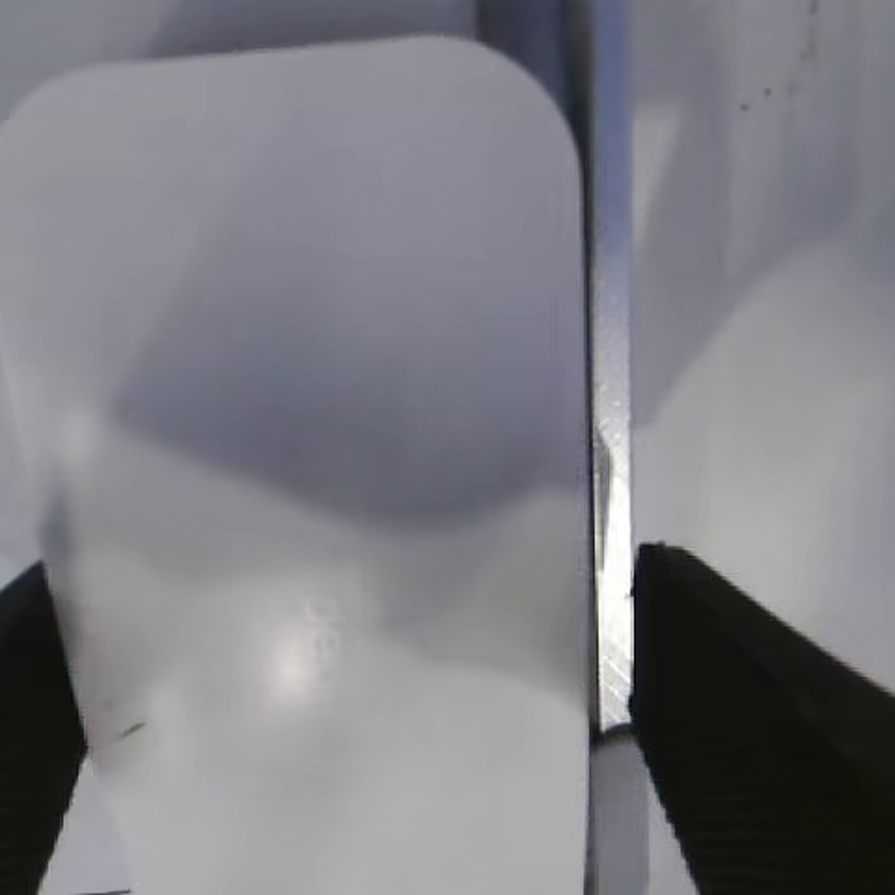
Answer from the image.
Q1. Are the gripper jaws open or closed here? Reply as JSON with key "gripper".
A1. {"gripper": "open"}

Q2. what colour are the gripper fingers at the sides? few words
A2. Black or very dark

Q3. How far sideways must you move the gripper to be aligned with the point at x=295, y=413?
A3. Left by 7 mm

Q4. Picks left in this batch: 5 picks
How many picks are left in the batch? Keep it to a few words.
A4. 5 picks left

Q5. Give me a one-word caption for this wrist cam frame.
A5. Closeup

